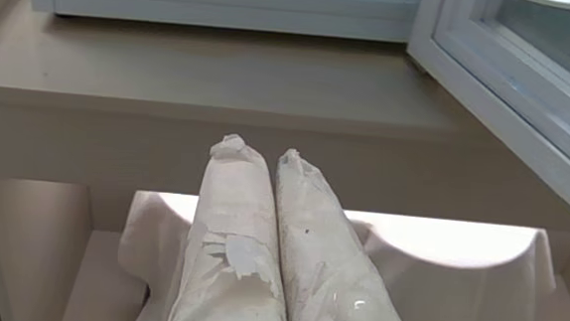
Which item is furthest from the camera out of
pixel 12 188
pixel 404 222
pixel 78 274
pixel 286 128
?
pixel 78 274

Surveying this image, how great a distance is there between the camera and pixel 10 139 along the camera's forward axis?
1.823ft

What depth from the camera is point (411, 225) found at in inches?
31.93

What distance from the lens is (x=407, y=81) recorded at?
0.598m

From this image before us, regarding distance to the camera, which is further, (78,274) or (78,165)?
(78,274)

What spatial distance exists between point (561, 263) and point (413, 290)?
1.524ft

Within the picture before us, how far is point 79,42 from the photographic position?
58.8cm

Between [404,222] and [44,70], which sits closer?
[44,70]

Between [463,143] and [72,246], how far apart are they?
0.645 metres

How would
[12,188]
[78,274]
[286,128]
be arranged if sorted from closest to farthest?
[286,128], [12,188], [78,274]

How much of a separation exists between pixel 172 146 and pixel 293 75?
0.125 m

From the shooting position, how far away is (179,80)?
0.553m

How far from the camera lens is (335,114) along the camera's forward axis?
1.771 feet

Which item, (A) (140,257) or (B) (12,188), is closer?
(B) (12,188)

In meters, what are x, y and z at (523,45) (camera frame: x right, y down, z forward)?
(0.177, -0.085, 0.514)

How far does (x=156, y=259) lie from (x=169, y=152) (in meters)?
0.342

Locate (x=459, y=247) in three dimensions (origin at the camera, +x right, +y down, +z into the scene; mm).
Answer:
(206, 106, 793)

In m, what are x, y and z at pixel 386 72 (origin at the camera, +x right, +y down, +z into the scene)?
(0.090, -0.079, 0.607)

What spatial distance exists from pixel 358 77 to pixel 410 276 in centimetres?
29.9

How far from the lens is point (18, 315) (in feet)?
2.414

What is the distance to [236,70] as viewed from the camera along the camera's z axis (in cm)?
58.0

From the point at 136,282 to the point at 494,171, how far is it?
617 millimetres

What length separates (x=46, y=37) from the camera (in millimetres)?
587
